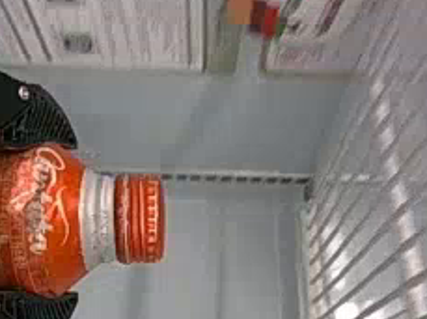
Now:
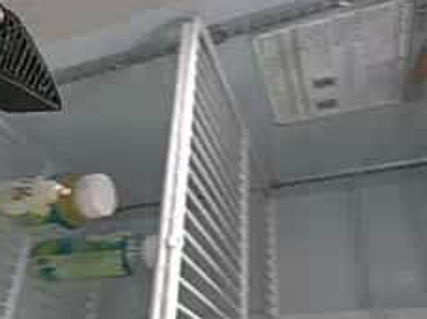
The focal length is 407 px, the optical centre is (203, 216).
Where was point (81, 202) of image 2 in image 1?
out of view
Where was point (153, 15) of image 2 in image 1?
out of view
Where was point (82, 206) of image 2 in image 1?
out of view
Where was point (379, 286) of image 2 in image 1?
out of view
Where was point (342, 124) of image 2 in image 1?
[111, 87]
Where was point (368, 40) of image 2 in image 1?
out of view
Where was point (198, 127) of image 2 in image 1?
out of view
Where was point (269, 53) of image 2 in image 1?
out of view
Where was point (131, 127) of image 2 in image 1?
out of view
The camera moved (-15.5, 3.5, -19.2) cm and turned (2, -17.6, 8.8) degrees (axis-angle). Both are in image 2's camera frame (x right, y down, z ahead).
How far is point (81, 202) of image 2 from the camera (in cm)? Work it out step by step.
In image 1: out of view, so can't triangulate
Depth by eye ≈ 35.8 cm
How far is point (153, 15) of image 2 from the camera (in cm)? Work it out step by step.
In image 1: out of view, so can't triangulate
Depth by eye ≈ 37.2 cm
